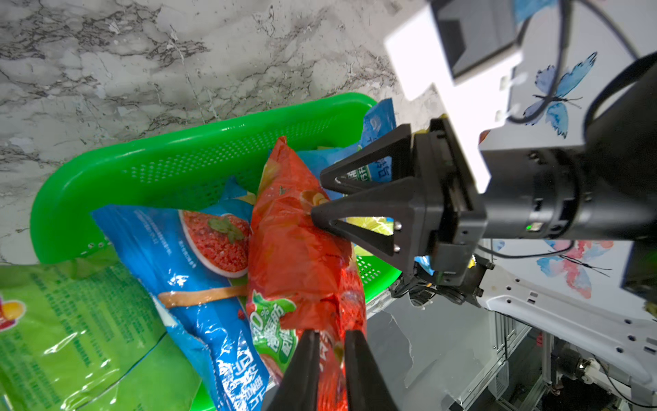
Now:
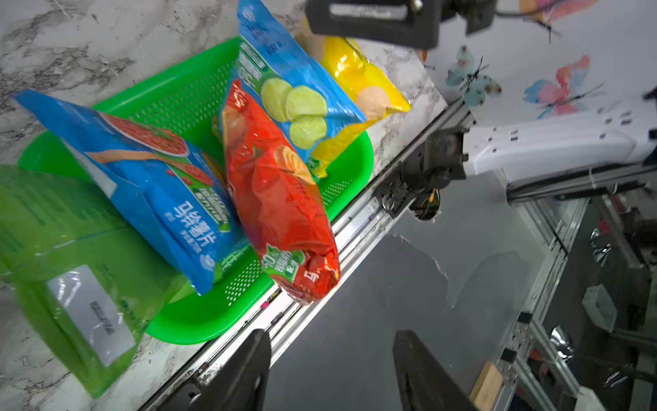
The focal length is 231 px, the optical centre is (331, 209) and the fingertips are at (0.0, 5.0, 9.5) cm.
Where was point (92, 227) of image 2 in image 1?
[138, 351]
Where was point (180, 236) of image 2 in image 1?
[234, 402]
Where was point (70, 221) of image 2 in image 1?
[117, 350]
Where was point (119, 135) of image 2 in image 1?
[200, 267]
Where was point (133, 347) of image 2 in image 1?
out of view
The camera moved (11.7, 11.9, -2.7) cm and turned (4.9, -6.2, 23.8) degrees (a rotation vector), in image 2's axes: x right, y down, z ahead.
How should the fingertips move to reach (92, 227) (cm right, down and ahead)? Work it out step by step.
Same point in image 1: (138, 351)
Lens distortion: small
With the camera's turn undone = (138, 351) rotated by (-4.9, 6.2, -23.8) degrees = (240, 431)
Disparity in y = 431 − 227 = 204 px
Pixels from centre = 431 − 209 = 222 px
Depth = (focal length × move down − pixels from centre × move ahead) / disparity = (231 × 11.9 − 222 × (-2.7)) / 204 = (2748.9 − (-599.4)) / 204 = 3348.3 / 204 = 16.4 cm
Right of the camera ≈ -17.1 cm
Down from the camera ≈ 1.2 cm
From the fingertips = (right, down, depth) − fingertips = (-17.1, 1.2, 16.4) − (0.0, 5.0, 9.5) = (-17.1, -3.8, 6.9) cm
Between the fingers? no
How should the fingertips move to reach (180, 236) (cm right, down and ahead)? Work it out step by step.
Same point in image 1: (234, 402)
Lens distortion: small
With the camera's turn undone = (234, 402) rotated by (-4.9, 6.2, -23.8) degrees = (349, 453)
Disparity in y = 453 − 236 = 217 px
Pixels from centre = 453 − 209 = 244 px
Depth = (focal length × move down − pixels from centre × move ahead) / disparity = (231 × 11.9 − 244 × (-2.7)) / 217 = (2748.9 − (-658.8)) / 217 = 3407.7 / 217 = 15.7 cm
Right of the camera = (x − centre x) × depth / focal length = (180 − 331) × 15.7 / 231 = -10.3 cm
Down from the camera = (y − centre y) × depth / focal length = (236 − 209) × 15.7 / 231 = 1.8 cm
From the fingertips = (right, down, depth) − fingertips = (-10.3, 1.8, 15.7) − (0.0, 5.0, 9.5) = (-10.3, -3.2, 6.2) cm
Between the fingers? no
